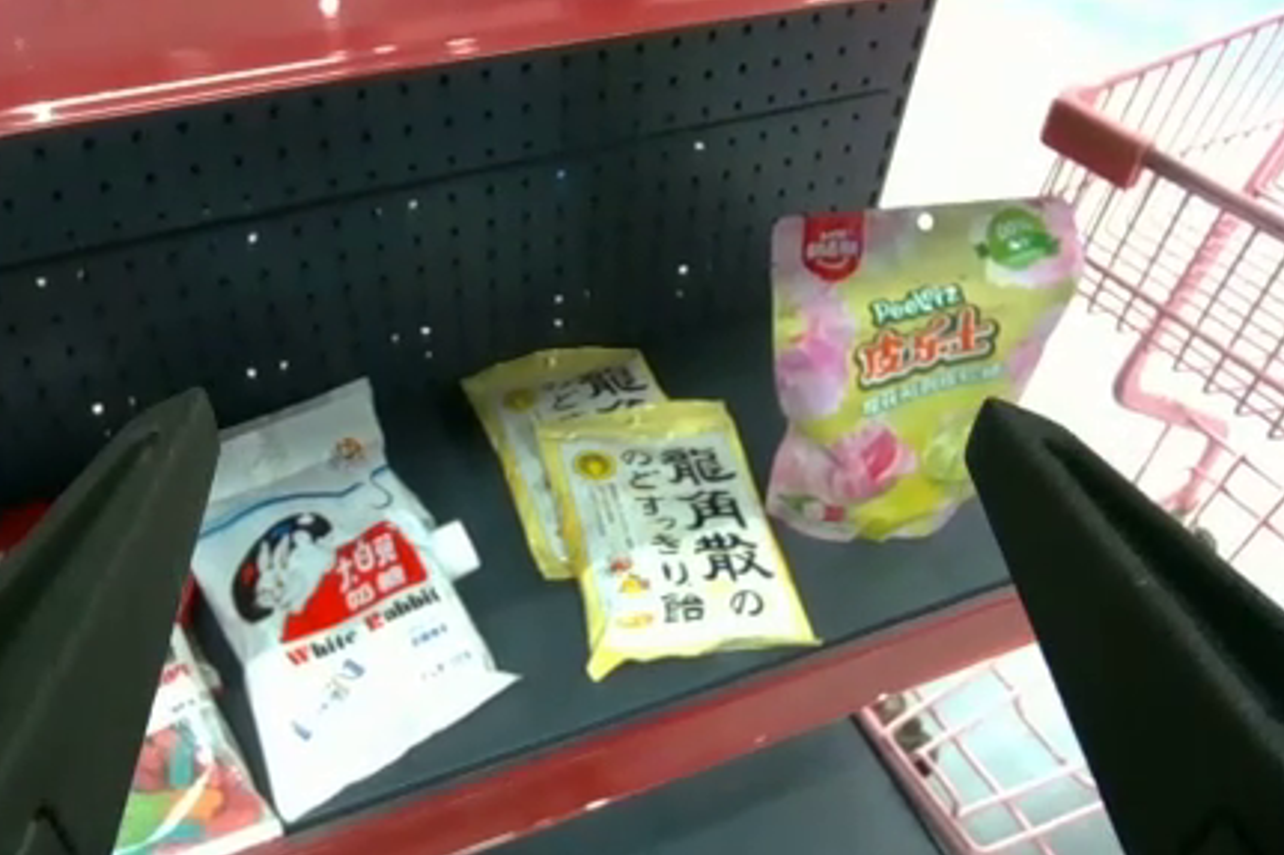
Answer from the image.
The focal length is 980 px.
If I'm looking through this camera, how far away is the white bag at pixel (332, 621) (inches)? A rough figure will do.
Close to 21 in.
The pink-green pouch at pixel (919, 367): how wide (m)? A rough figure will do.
0.15 m
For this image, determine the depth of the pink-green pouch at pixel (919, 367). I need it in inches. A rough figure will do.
The camera is 22 in from the pink-green pouch at pixel (919, 367).
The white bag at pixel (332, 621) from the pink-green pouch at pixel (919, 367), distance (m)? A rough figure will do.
It comes to 0.35 m.
